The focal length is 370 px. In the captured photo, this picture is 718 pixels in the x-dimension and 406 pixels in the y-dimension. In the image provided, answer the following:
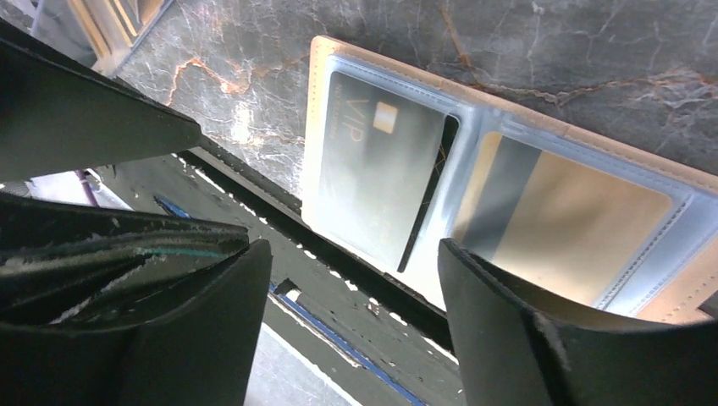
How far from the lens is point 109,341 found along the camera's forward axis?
53mm

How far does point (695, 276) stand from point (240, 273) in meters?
0.141

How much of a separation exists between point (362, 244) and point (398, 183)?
0.044 metres

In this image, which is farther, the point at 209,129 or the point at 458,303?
the point at 209,129

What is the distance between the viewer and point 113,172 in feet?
1.191

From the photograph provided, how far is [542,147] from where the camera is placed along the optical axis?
121mm

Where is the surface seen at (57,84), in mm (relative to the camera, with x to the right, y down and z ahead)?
(-100, -40, 121)

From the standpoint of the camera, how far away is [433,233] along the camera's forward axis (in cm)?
15.8

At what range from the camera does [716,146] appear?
97 mm

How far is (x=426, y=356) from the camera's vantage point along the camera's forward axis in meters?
0.210

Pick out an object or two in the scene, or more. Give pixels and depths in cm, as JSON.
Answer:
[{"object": "dark card", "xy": [373, 178], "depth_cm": 16.2}, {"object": "gold card", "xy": [576, 229], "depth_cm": 12.5}]

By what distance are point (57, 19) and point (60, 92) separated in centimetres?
23.8

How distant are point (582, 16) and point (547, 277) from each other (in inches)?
3.45

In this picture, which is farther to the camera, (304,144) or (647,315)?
(304,144)

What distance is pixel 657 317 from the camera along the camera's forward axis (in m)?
0.124

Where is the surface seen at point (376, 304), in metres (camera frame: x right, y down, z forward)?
(0.011, 0.059, 0.215)

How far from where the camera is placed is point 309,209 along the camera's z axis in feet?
0.651

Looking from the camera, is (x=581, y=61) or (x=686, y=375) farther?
(x=581, y=61)
